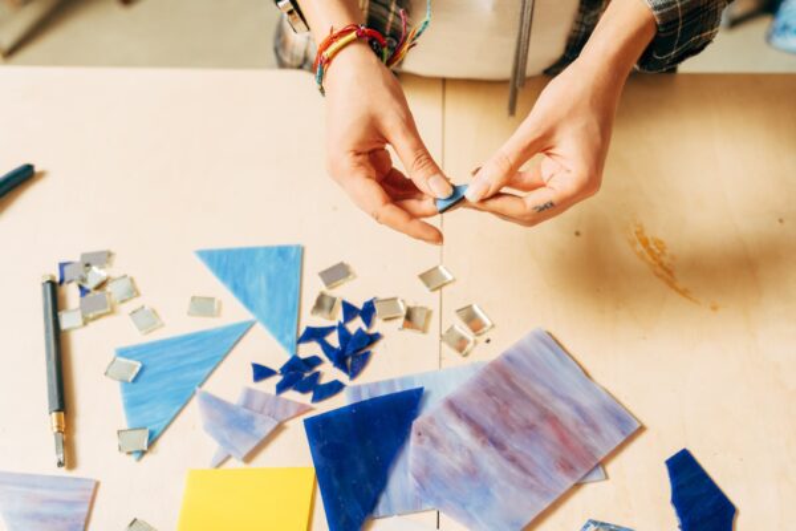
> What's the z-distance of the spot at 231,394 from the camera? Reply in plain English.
Somewhere near 783 mm.
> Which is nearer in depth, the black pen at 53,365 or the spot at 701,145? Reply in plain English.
The black pen at 53,365.
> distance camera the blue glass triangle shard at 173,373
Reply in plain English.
The camera is 795 mm from the blue glass triangle shard at 173,373.
